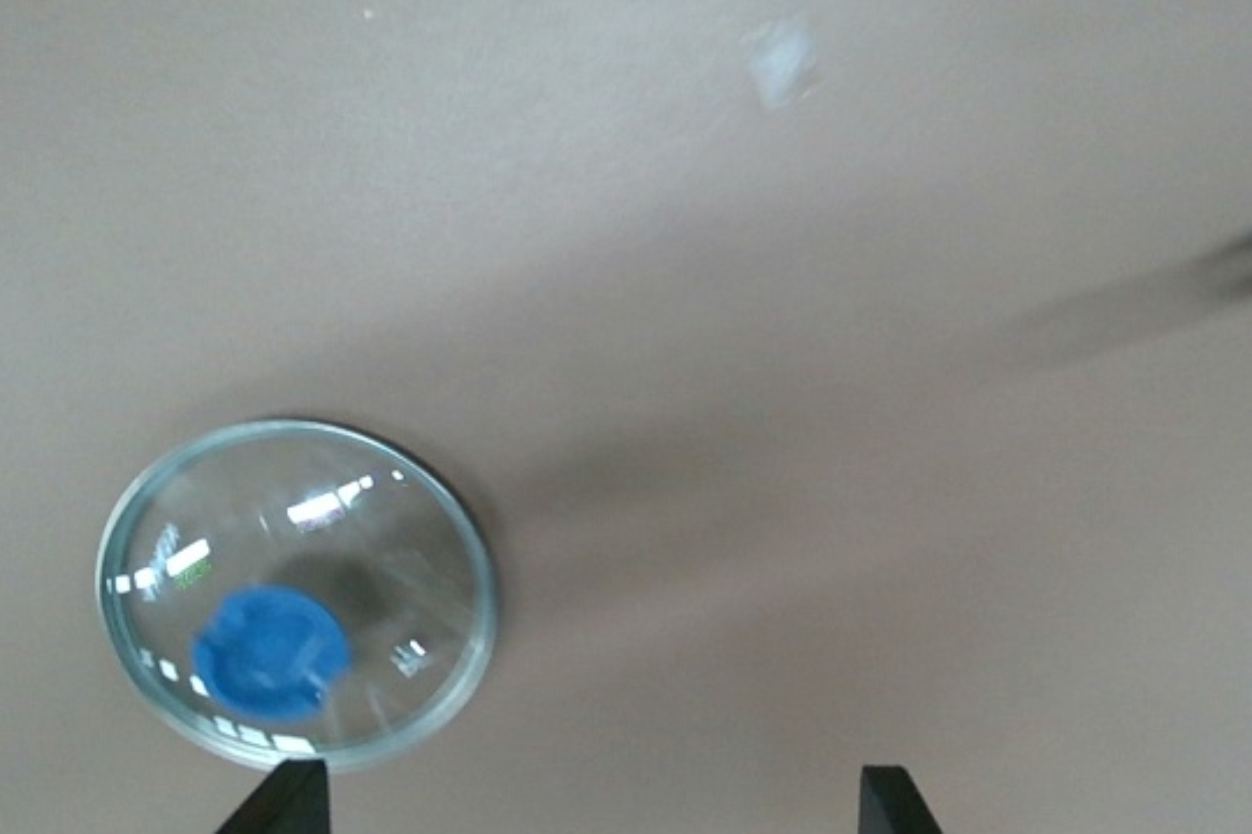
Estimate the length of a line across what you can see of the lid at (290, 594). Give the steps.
True span ~ 18.0 cm
Opposite edges: (98, 594), (497, 594)
Apparent span = 497 - 98 = 399 px
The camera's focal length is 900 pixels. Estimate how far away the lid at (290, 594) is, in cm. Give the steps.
Depth = focal length * true span / apparent span = 900 * 18.0 / 399 = 40.6 cm
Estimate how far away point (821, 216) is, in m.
0.387
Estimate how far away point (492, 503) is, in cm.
41.1
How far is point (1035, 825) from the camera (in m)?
0.492
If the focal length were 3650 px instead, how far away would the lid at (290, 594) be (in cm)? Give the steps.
Depth = focal length * true span / apparent span = 3650 * 18.0 / 399 = 164.7 cm
